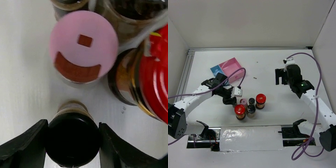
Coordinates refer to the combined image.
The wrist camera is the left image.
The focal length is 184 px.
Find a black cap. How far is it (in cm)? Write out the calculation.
Position in the image: (72, 140)
Endpoints: (73, 112), (73, 167)
Size in the image = 167 - 112 = 55 px
Physical size ≈ 4.0 cm
Depth = focal length · physical size / size in the image = 184 · 4.0 / 55 = 13.4 cm
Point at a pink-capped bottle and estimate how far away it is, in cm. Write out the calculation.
Position in the image: (83, 45)
Endpoints: (84, 10), (84, 83)
Size in the image = 83 - 10 = 73 px
Physical size ≈ 4.7 cm
Depth = focal length · physical size / size in the image = 184 · 4.7 / 73 = 11.8 cm
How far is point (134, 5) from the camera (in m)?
0.123
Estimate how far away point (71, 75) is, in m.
0.123
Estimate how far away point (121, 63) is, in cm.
16.7
